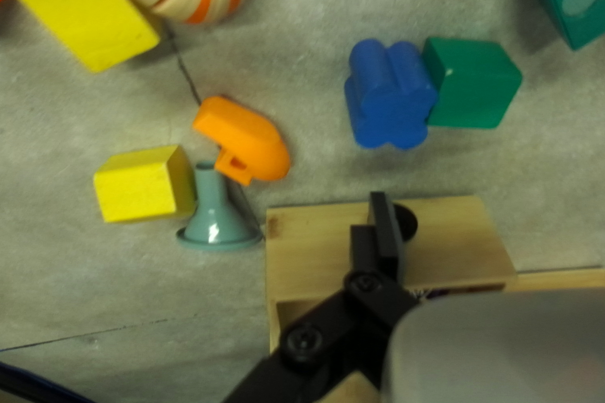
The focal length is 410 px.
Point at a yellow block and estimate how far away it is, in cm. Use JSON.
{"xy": [145, 184], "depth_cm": 21.8}
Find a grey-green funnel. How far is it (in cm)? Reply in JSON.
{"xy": [215, 217], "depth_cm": 24.8}
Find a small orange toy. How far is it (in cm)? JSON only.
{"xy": [244, 140], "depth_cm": 21.1}
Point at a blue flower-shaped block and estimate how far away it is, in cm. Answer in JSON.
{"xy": [389, 93], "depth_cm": 18.3}
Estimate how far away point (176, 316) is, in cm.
39.2
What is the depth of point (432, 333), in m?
0.074
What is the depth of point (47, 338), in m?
0.394
